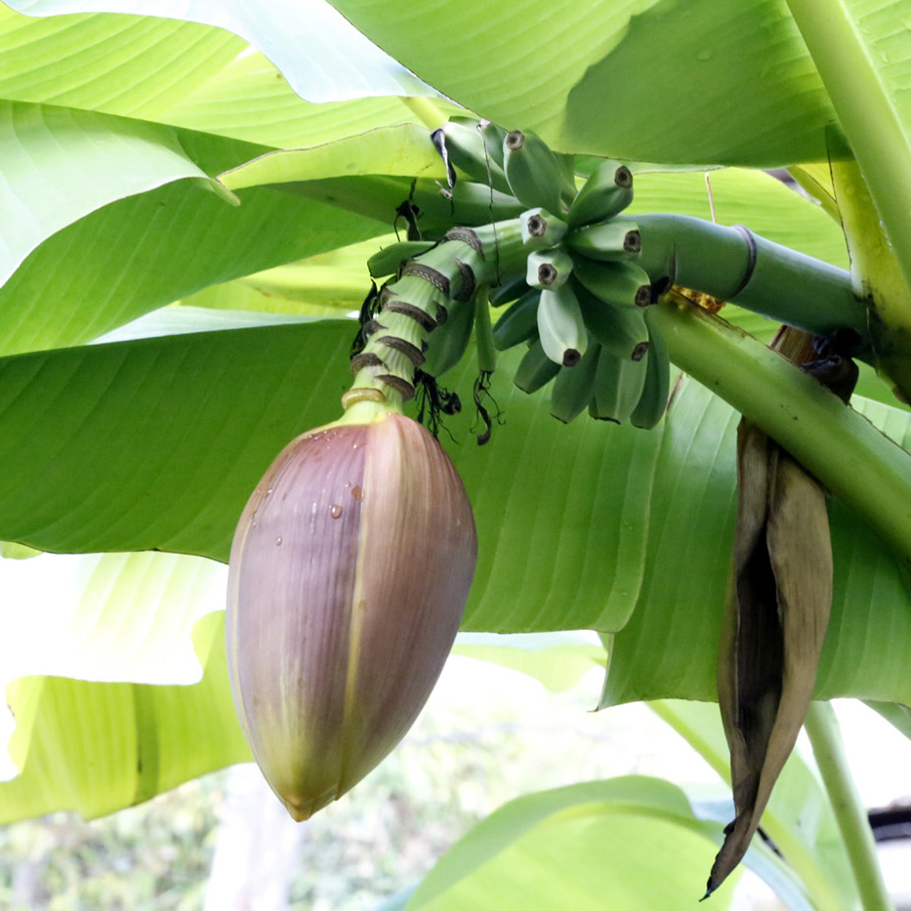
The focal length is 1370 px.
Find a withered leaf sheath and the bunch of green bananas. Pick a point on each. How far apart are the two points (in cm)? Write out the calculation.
Withered leaf sheath: at (769, 621), depth ≈ 84.0 cm
Bunch of green bananas: at (539, 293), depth ≈ 81.6 cm
Offset in the image plane ≈ 24.3 cm
Depth offset = 84.0 − 81.6 = 2.4 cm
Total distance = √(offset in the image plane² + depth offset²) = √(24.3² + 2.4²) = 24.4 cm
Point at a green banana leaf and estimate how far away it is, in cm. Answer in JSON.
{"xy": [284, 386], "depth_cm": 90.5}
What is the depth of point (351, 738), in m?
0.621
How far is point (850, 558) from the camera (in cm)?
91.9
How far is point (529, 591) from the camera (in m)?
0.916
